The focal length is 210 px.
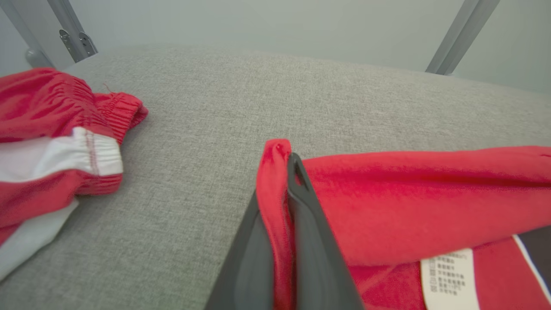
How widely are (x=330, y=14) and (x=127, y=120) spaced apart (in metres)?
0.491

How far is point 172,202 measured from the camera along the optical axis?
116 millimetres

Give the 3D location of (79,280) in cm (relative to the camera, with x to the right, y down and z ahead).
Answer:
(-8.9, 6.1, 9.0)

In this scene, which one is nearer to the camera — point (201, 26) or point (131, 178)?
point (131, 178)

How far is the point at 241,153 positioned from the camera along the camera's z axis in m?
0.141

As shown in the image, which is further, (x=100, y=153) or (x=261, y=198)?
(x=100, y=153)

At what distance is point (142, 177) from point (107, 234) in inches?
1.37

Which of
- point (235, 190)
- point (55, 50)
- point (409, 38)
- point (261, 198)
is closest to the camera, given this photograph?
point (261, 198)

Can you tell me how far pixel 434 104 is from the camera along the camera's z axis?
19.4 centimetres

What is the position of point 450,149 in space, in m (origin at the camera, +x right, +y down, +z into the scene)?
(0.130, 0.001, 0.151)

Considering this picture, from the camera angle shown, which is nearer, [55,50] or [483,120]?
[483,120]

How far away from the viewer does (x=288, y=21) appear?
0.492m

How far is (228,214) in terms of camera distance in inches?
4.44

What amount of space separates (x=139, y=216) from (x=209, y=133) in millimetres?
69

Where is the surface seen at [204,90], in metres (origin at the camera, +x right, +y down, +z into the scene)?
(-0.064, -0.053, 0.192)

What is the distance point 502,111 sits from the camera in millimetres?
197

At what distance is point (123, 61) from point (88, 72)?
0.038 metres

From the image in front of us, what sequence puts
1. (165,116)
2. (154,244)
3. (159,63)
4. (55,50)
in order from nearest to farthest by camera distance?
(154,244) → (165,116) → (159,63) → (55,50)

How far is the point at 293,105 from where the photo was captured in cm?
18.0

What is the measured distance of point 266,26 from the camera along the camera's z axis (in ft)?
1.663

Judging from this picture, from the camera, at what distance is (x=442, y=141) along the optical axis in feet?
0.514

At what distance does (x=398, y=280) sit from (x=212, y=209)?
0.317ft

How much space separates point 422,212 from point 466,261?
29 mm
